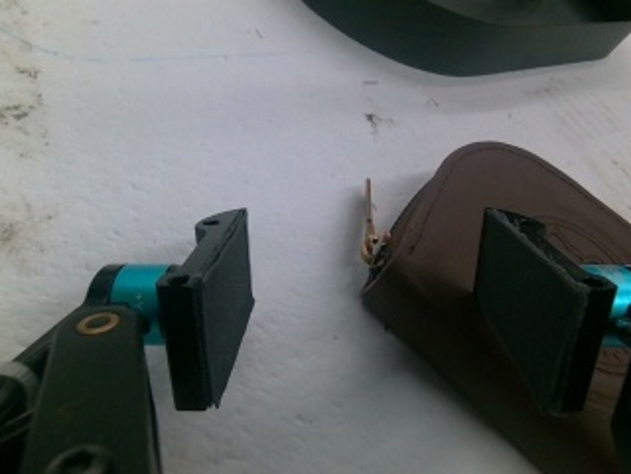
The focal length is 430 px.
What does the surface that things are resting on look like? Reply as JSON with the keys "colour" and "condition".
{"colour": "white", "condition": "marked with dark smudges"}
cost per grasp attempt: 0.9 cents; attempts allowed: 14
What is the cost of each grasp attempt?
0.9 cents
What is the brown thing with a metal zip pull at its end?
A leather-look zip pouch
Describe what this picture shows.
A black gripper with blue-green joints is open over a pale, smudged surface, with a brown zip pouch by its right jaw and part of a dark curved object at the top.
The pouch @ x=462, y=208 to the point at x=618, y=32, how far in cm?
24.1
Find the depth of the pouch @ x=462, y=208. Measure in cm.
12.7
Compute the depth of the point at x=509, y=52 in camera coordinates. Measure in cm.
21.6
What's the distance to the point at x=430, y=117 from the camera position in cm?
18.6
